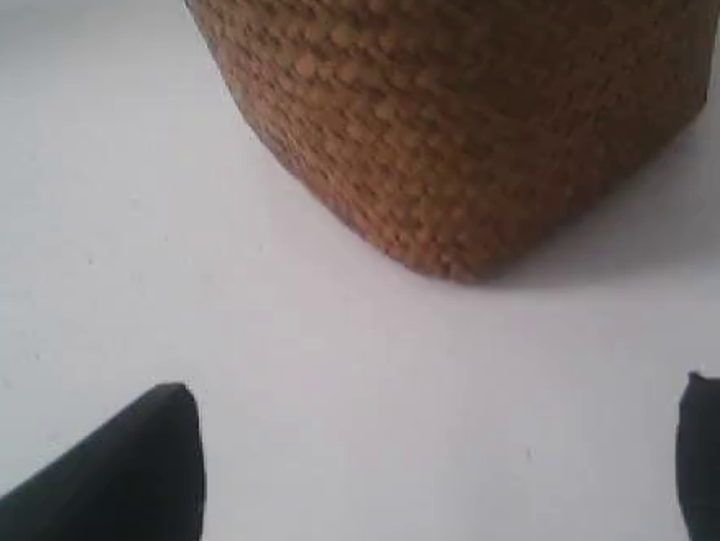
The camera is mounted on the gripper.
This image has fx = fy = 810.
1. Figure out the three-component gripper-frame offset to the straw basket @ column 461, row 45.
0.7 cm to the right; 4.0 cm up; 11.9 cm forward
